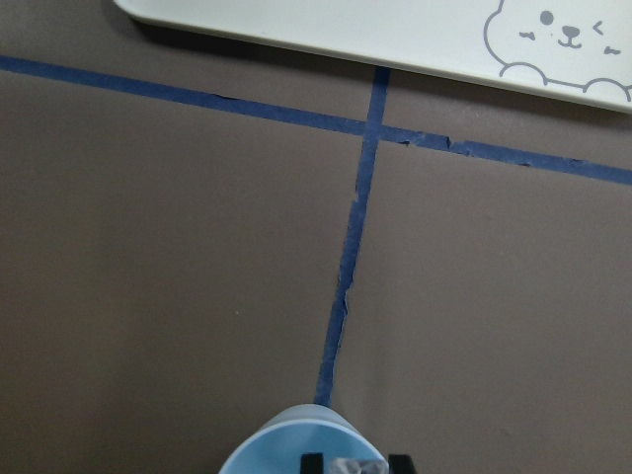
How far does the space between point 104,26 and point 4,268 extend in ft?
0.54

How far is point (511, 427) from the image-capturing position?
261mm

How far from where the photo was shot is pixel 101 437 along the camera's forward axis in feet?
0.85

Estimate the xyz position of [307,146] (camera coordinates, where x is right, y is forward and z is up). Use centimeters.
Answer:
(-0.6, 28.6, 5.6)

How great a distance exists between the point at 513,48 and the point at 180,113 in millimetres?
218

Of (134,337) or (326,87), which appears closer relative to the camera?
(134,337)

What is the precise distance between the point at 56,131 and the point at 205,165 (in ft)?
0.32

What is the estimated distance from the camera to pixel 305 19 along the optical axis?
29.8 cm

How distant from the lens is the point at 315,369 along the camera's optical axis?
265mm

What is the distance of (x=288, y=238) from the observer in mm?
277

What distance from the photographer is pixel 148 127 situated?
28.7 cm

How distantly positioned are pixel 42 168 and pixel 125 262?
0.08 m

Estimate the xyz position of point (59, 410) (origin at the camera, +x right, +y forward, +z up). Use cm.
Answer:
(-14.7, 26.1, -10.0)

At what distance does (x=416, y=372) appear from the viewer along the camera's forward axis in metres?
0.27

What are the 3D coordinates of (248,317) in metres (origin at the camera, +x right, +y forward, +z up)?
(-0.041, 0.270, -0.048)

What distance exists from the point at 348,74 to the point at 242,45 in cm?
7.1

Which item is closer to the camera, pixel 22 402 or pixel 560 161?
pixel 22 402

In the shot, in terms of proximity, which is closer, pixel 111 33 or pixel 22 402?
pixel 22 402

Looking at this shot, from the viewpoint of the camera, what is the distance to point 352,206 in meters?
0.28

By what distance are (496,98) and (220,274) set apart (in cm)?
20.6

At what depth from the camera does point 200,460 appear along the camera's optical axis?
0.844ft
